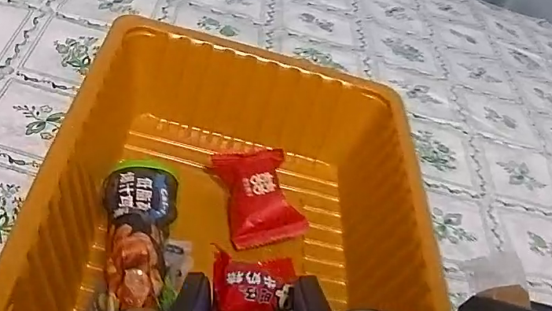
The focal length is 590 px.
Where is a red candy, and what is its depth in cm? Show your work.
Location: (259, 212)
Edges: (245, 153), (273, 242)
Apparent span = √((273 − 245)² + (242 − 153)²) = 93 px
True span ≈ 6.1 cm
Distance = focal length × true span ÷ apparent span = 590 × 6.1 ÷ 93 = 38.7 cm
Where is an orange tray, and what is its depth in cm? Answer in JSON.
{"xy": [162, 92], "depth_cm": 42.2}
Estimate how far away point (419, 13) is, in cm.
73.2
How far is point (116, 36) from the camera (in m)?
0.385
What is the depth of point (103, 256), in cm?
32.3
